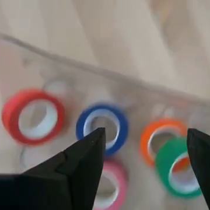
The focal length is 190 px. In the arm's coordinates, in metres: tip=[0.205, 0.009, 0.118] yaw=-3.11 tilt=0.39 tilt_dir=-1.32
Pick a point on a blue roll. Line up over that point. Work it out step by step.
Blue roll: pixel (120, 123)
Going straight down, the gripper lands at: (147, 120)
Offset right in the image: about -0.030 m
Offset up in the image: about -0.002 m
Image right, in the arm's axes = (cos(yaw), sin(yaw)) = (cos(-3.11), sin(-3.11)) = (-1.000, -0.032)
Image up, in the arm's axes = (-sin(yaw), cos(yaw)) = (0.032, -1.000)
Move = offset right * image right + offset up * image up = -0.030 * (-1.000, -0.032) + (-0.002) * (0.032, -1.000) = (0.030, 0.003) m
Goal = tip + move = (0.205, 0.009) + (0.030, 0.003) = (0.235, 0.012) m
Length of the move = sqrt(0.030^2 + 0.003^2) = 0.030 m
Lined up before moving (within 0.02 m)? 0.030 >= 0.02, so no
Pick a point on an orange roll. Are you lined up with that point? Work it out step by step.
Orange roll: pixel (160, 139)
Going straight down, the gripper lands at: (147, 120)
Offset right in the image: about 0.014 m
Offset up in the image: about -0.020 m
Image right, in the arm's axes = (cos(yaw), sin(yaw)) = (cos(-3.11), sin(-3.11)) = (-1.000, -0.032)
Image up, in the arm's axes = (-sin(yaw), cos(yaw)) = (0.032, -1.000)
Move = offset right * image right + offset up * image up = 0.014 * (-1.000, -0.032) + (-0.020) * (0.032, -1.000) = (-0.015, 0.020) m
Goal = tip + move = (0.205, 0.009) + (-0.015, 0.020) = (0.190, 0.029) m
Length of the move = sqrt((-0.015)^2 + 0.020^2) = 0.025 m
Lined up (within 0.02 m)? 0.025 >= 0.02, so no
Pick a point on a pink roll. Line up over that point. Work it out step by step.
Pink roll: pixel (107, 182)
Going straight down, the gripper lands at: (147, 120)
Offset right in the image: about -0.052 m
Offset up in the image: about -0.079 m
Image right, in the arm's axes = (cos(yaw), sin(yaw)) = (cos(-3.11), sin(-3.11)) = (-1.000, -0.032)
Image up, in the arm's axes = (-sin(yaw), cos(yaw)) = (0.032, -1.000)
Move = offset right * image right + offset up * image up = -0.052 * (-1.000, -0.032) + (-0.079) * (0.032, -1.000) = (0.049, 0.081) m
Goal = tip + move = (0.205, 0.009) + (0.049, 0.081) = (0.254, 0.090) m
Length of the move = sqrt(0.049^2 + 0.081^2) = 0.095 m
Lined up before moving (within 0.02 m)? 0.095 >= 0.02, so no
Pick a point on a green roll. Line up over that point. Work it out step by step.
Green roll: pixel (178, 165)
Going straight down, the gripper lands at: (147, 120)
Offset right in the image: about 0.032 m
Offset up in the image: about -0.043 m
Image right, in the arm's axes = (cos(yaw), sin(yaw)) = (cos(-3.11), sin(-3.11)) = (-1.000, -0.032)
Image up, in the arm's axes = (-sin(yaw), cos(yaw)) = (0.032, -1.000)
Move = offset right * image right + offset up * image up = 0.032 * (-1.000, -0.032) + (-0.043) * (0.032, -1.000) = (-0.033, 0.042) m
Goal = tip + move = (0.205, 0.009) + (-0.033, 0.042) = (0.172, 0.051) m
Length of the move = sqrt((-0.033)^2 + 0.042^2) = 0.053 m
Lined up before moving (within 0.02 m)? 0.053 >= 0.02, so no
